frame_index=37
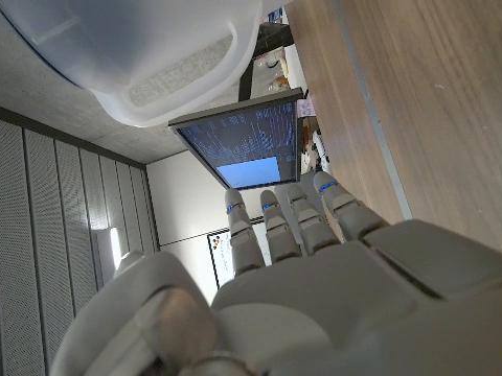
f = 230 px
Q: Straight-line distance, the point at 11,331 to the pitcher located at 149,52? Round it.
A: That's roughly 156 centimetres.
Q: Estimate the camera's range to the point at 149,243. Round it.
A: 225 centimetres, roughly.
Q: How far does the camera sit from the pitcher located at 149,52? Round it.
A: Its depth is about 18 centimetres.
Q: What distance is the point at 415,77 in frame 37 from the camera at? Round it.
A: Estimated at 20 centimetres.
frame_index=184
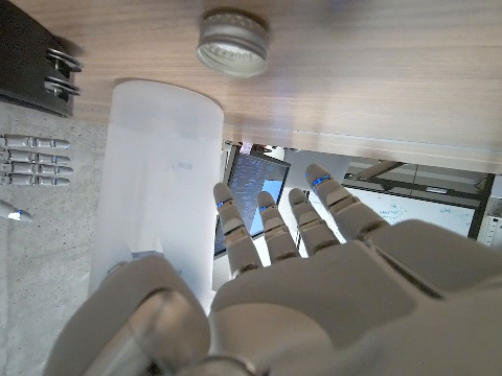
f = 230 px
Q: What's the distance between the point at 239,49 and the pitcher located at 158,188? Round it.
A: 17 centimetres
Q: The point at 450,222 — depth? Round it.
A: Approximately 186 centimetres.
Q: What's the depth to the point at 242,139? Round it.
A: It's 60 centimetres away.
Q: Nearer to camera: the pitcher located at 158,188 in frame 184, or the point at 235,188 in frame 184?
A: The pitcher located at 158,188 in frame 184 is the nearer one.
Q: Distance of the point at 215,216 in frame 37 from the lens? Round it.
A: Around 236 centimetres.
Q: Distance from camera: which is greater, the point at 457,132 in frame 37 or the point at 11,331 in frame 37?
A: It would be the point at 11,331 in frame 37.
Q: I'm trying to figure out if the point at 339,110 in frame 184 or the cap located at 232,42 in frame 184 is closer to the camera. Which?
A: The cap located at 232,42 in frame 184 sits closer.
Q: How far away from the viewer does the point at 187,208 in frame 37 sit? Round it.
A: About 242 centimetres from the camera.
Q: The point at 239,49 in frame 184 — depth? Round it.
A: I'd say 11 centimetres.
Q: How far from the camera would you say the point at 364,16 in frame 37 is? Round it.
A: The depth is 25 centimetres.
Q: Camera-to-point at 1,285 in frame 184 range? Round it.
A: That's 72 centimetres.
